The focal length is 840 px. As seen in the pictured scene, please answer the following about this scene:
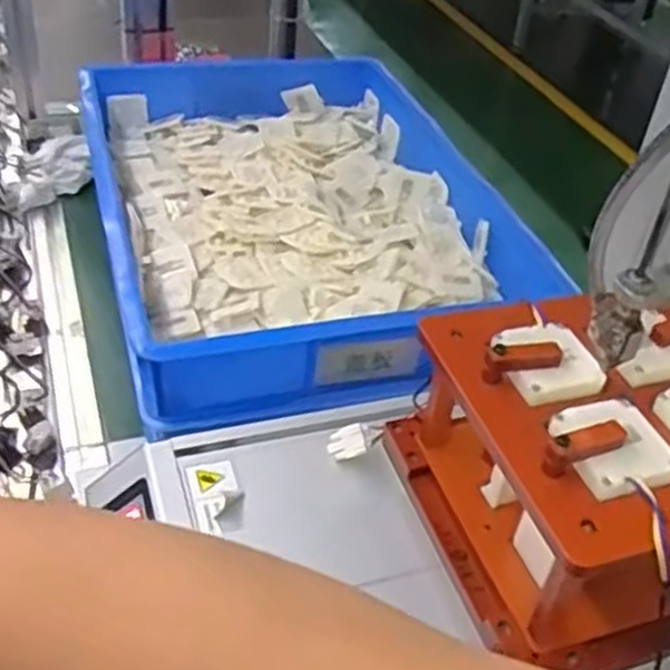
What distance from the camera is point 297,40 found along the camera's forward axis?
4.107 feet

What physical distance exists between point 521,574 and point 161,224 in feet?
1.837

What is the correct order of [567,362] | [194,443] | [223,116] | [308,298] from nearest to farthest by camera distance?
[567,362] → [194,443] → [308,298] → [223,116]

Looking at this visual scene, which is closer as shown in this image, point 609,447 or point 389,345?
point 609,447

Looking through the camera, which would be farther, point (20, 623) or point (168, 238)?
point (168, 238)

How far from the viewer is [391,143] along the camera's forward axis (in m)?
1.074

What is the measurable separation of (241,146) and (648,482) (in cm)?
73.8

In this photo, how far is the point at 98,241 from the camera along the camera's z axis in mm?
1068

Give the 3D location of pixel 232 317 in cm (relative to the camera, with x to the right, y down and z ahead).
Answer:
(-9.5, -1.7, 77.9)

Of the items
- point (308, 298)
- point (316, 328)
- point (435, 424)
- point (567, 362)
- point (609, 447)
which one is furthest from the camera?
point (308, 298)

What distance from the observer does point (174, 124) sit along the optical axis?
104.5cm

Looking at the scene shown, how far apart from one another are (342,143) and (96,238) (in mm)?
334

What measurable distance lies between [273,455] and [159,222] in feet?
1.235

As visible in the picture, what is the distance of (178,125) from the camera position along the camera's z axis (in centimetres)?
104.6

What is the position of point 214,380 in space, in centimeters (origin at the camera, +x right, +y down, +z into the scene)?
(-9.7, 3.6, 67.9)

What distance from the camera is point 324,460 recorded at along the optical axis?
0.610 m

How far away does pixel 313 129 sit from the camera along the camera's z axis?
3.538 ft

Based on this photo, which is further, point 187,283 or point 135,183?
point 135,183

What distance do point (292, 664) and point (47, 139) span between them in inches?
40.45

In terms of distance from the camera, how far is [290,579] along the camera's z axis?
0.248 m

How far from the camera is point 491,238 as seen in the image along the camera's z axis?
0.866 meters

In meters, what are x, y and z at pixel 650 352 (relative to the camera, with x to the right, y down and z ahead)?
(0.186, 0.010, 0.488)

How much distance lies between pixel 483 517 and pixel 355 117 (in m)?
0.713
